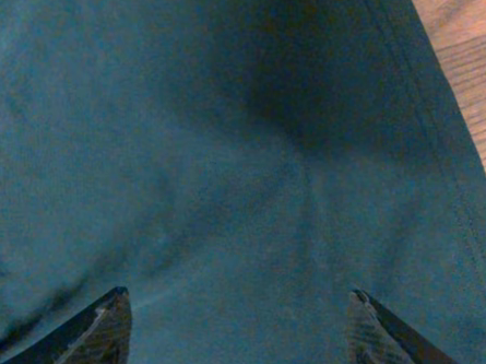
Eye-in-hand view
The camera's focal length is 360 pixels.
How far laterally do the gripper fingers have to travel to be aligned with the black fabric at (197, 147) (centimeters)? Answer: left by 2.3cm
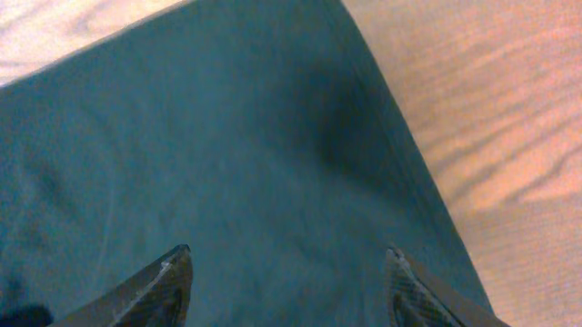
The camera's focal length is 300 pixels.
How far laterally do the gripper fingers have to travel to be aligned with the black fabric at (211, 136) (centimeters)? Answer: left by 6.6cm
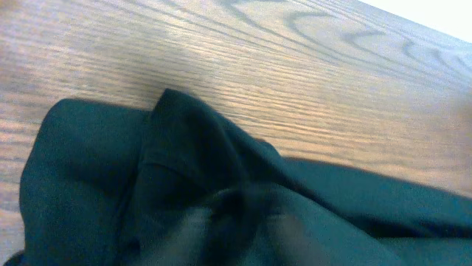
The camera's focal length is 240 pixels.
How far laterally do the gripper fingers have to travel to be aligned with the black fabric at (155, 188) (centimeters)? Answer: left by 6.3cm
